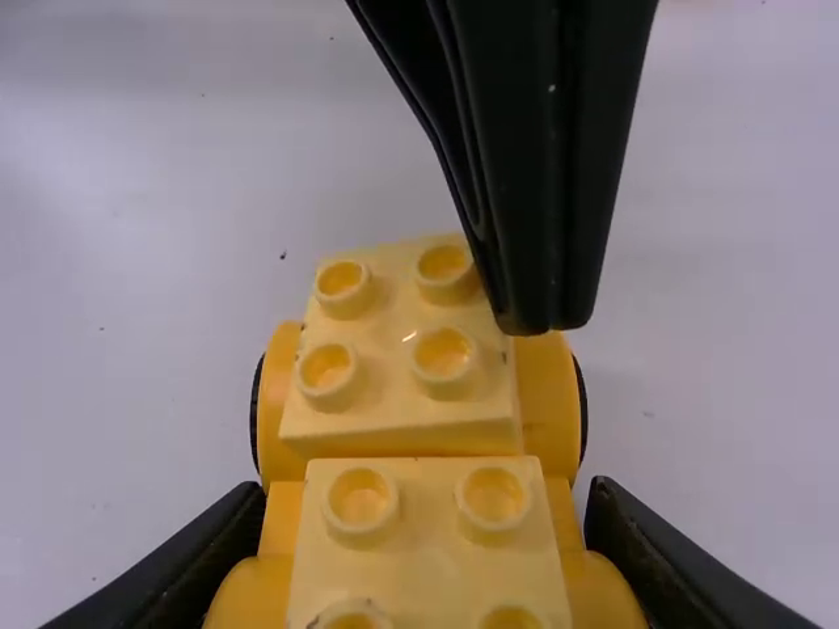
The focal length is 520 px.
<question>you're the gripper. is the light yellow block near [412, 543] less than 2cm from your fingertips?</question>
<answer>No.</answer>
